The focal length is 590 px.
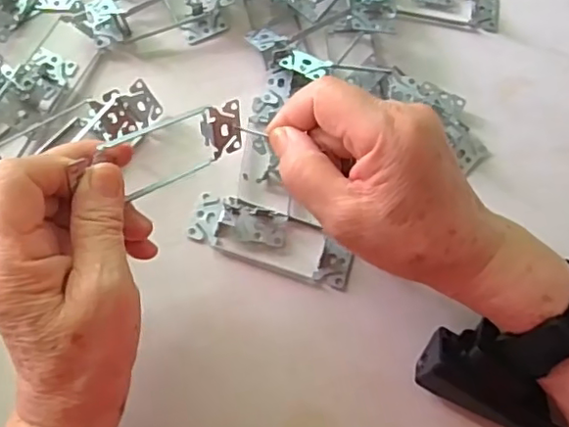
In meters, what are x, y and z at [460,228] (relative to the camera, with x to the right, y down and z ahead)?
(0.085, 0.006, 0.292)

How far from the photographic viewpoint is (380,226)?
0.289 m

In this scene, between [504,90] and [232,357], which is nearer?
[232,357]

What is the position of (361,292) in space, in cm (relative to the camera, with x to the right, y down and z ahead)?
(4.8, 4.8, 38.3)

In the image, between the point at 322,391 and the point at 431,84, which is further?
the point at 431,84

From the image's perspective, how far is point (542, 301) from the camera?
303 millimetres

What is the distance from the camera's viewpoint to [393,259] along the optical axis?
0.294 metres

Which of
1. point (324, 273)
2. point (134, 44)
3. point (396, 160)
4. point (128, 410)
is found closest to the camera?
point (396, 160)

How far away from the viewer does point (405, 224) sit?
28.8 centimetres

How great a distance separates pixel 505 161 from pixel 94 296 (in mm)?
297

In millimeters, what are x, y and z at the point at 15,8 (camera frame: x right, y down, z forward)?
(-203, -155, 419)

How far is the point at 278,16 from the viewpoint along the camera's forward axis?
431mm

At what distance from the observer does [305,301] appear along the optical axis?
376 mm

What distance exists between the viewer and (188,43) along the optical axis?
424 millimetres

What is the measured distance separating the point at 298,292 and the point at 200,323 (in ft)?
0.209

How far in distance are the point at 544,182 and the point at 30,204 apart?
33.2 cm

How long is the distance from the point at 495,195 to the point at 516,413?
13.9 cm

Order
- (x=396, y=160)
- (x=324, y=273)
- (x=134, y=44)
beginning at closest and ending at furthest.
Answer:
(x=396, y=160) → (x=324, y=273) → (x=134, y=44)

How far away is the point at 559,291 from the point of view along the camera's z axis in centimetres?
30.3

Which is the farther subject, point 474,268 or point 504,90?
point 504,90

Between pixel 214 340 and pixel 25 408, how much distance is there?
0.117 meters

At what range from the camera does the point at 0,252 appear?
0.251 m

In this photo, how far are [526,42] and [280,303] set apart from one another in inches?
10.84
